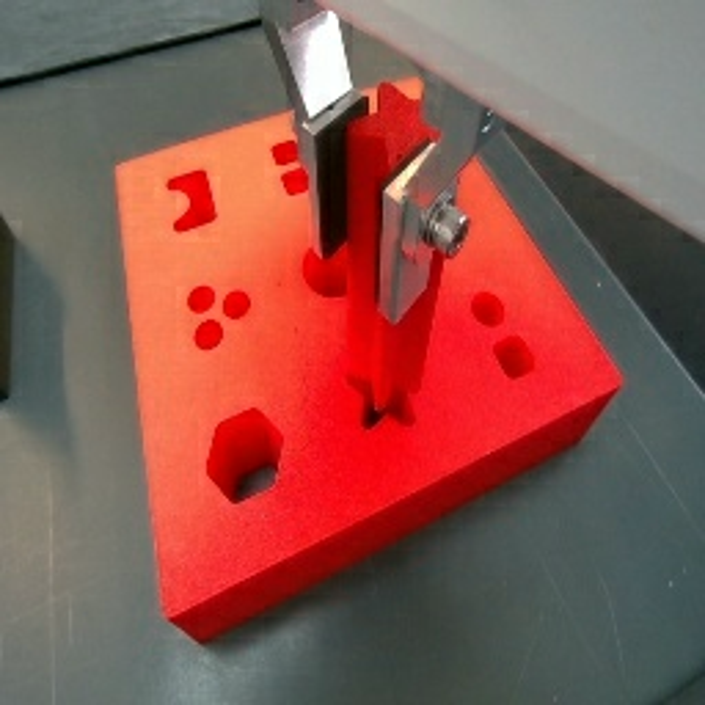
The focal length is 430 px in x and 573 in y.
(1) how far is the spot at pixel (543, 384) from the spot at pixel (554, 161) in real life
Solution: About 7.7 inches.
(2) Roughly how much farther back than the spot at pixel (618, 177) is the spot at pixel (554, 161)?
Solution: About 11.0 inches.
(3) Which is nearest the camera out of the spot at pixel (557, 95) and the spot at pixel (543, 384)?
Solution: The spot at pixel (557, 95).
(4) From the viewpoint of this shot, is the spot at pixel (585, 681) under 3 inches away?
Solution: No.
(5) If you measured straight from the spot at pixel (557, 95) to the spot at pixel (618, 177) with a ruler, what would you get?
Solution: About 0.5 inches.
